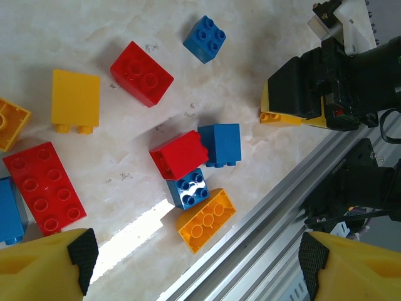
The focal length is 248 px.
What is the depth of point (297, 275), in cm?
34.6
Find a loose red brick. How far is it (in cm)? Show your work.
Pixel: (143, 72)
Edges: (119, 57), (163, 94)
Span in pixels = √((163 − 119)² + (94 − 57)²) = 57 px
Actual span ≈ 4.7 cm
Distance from the camera = focal length × actual span / span in pixels = 248 × 4.7 / 57 = 20.4 cm
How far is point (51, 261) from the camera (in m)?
0.07
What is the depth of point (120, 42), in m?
0.22
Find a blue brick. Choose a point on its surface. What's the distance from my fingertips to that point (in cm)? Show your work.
Where the fingertips would meet: pixel (198, 242), depth ≈ 9.4 cm
Blue brick: pixel (205, 38), depth ≈ 24.3 cm
Forward = object depth − fingertip depth = 24.3 − 9.4 = 14.9 cm
Right of the fingertips ≈ 0.8 cm
Down from the fingertips ≈ -14.7 cm
Distance = √(forward² + right² + down²) = √(14.9² + 0.8² + (-14.7)²) = 20.9 cm
